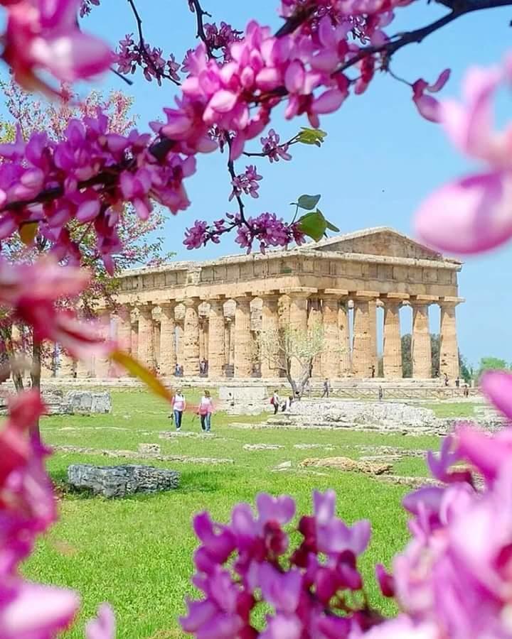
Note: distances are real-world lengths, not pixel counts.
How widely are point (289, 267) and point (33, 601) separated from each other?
5359 cm

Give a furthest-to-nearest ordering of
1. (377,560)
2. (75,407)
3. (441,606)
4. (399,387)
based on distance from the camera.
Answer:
1. (399,387)
2. (75,407)
3. (377,560)
4. (441,606)

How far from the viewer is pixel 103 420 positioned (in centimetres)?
3050

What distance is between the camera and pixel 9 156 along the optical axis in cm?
142

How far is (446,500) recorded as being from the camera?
32.2 inches

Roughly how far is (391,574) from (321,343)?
4956 cm

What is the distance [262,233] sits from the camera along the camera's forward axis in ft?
8.20

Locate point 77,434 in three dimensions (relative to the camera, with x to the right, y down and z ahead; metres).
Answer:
(-4.49, 2.91, 24.27)

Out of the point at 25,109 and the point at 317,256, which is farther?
the point at 317,256

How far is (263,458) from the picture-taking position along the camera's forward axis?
18.6 meters

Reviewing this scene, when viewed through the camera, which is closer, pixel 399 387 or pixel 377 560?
pixel 377 560

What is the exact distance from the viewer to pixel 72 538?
10.1 m

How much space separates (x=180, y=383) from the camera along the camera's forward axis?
56281 millimetres

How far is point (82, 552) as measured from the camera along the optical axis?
30.6 feet

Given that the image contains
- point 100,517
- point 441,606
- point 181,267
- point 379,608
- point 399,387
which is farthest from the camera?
point 181,267

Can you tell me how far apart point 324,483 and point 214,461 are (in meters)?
3.89

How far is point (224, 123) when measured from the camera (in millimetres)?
1255

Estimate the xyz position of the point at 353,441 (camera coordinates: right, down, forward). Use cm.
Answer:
(237, 299, 2348)

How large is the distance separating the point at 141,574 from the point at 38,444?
7.96 metres

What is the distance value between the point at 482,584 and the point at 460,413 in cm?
3460

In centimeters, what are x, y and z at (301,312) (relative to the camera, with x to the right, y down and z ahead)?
(264, -43, 5528)

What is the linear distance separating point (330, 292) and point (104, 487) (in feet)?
142

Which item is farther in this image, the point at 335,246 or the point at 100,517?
the point at 335,246
